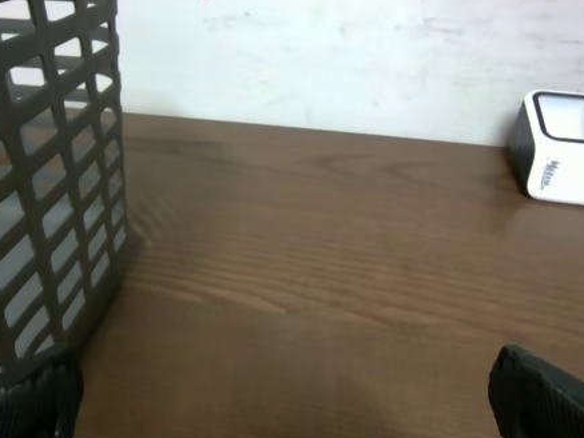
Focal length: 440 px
[request] The surface at 108,187 is how far from the camera? Tell me briefly.
[reply] Depth: 28.8 centimetres.
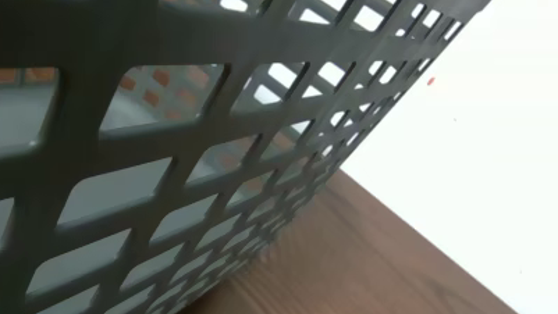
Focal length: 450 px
[request] The surface at 501,21 is how far from the camera? Tell me briefly.
[reply] Depth: 57.6 centimetres.
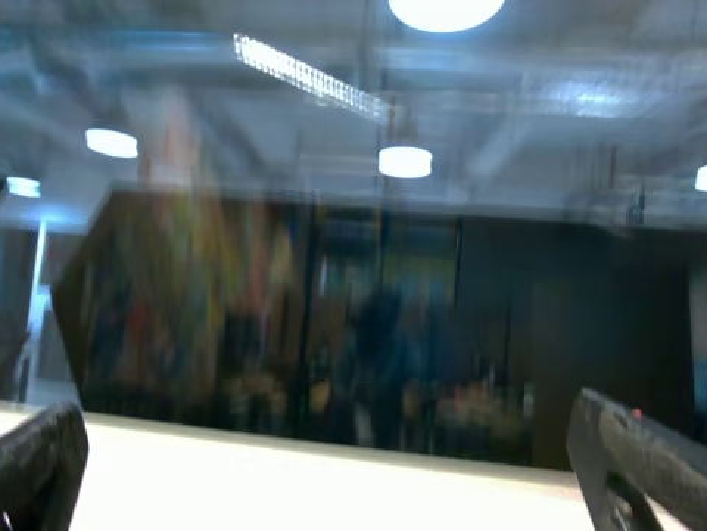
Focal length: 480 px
[request] The surface at 497,133 is how far from the camera? Tell me briefly.
[reply] Depth: 253.7 centimetres.
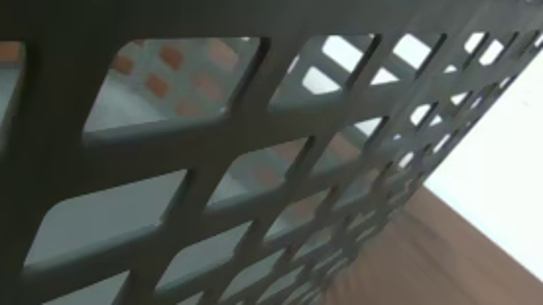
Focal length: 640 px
[request] The surface at 422,0 is how far from the camera? Tell me briefly.
[reply] Depth: 12.2 centimetres.
